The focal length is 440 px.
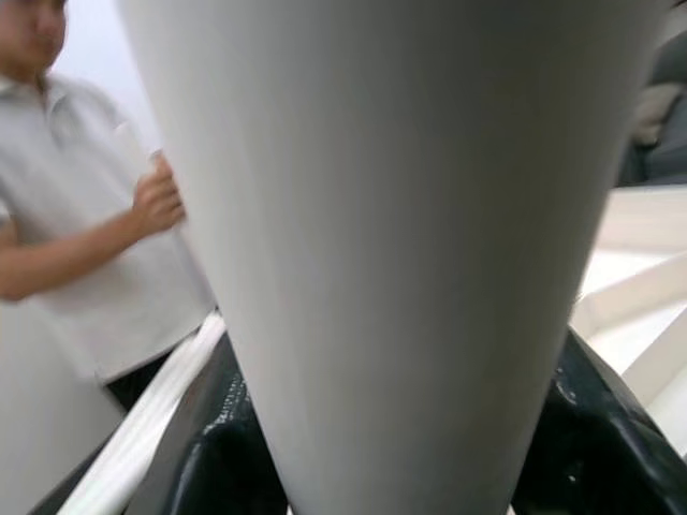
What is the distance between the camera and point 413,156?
0.137ft

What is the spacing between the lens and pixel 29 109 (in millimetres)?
846

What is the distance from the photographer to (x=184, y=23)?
40mm

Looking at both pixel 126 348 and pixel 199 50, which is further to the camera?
pixel 126 348

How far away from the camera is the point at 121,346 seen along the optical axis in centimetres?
89.1

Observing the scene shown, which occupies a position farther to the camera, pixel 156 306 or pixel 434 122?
pixel 156 306

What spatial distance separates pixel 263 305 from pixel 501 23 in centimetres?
3.8

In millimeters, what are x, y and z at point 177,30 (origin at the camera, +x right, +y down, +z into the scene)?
(-16, -19, 40)

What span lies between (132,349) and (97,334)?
7.3 cm

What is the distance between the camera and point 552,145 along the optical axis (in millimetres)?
43

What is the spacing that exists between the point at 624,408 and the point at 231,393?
0.054m

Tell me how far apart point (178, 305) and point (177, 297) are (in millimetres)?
16

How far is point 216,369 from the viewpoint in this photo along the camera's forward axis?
0.065 m

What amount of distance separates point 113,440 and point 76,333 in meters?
0.322

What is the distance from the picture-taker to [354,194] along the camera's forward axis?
43mm

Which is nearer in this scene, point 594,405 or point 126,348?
point 594,405

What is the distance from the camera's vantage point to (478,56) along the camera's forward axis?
0.038 metres

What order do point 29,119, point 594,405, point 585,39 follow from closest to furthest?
point 585,39, point 594,405, point 29,119

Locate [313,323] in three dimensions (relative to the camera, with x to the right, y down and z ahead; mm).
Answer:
(-4, 9, 52)

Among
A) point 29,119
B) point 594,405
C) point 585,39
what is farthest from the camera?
point 29,119

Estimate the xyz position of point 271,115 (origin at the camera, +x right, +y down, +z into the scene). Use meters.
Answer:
(-0.007, -0.012, 0.041)

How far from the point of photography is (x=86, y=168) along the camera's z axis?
2.902ft
